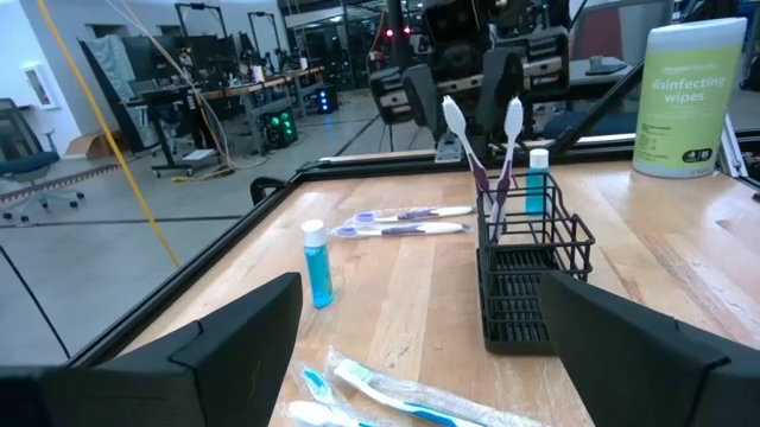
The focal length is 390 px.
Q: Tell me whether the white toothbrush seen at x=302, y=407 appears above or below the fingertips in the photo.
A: Below.
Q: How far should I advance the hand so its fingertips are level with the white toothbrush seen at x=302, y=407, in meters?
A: Approximately 0.120 m.
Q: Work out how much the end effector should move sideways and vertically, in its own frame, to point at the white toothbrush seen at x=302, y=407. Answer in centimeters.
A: Left: 7.0 cm and down: 17.2 cm.
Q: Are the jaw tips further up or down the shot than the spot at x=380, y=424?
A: Up.
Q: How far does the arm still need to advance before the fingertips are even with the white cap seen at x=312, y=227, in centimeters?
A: Approximately 26.2 cm.
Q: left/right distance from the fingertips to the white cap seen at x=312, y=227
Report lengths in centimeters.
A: Left: 8.2 cm.
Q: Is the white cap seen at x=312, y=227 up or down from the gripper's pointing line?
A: Down.
